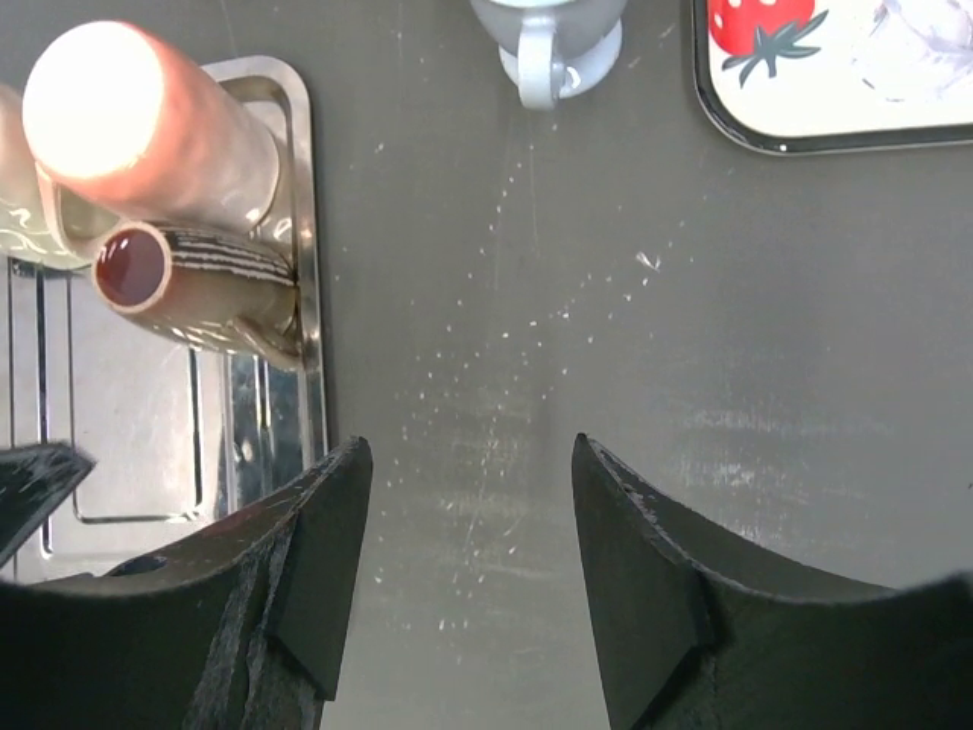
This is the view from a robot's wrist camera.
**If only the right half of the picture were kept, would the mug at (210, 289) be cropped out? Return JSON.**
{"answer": "yes"}

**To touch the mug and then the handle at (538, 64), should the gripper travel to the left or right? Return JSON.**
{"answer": "right"}

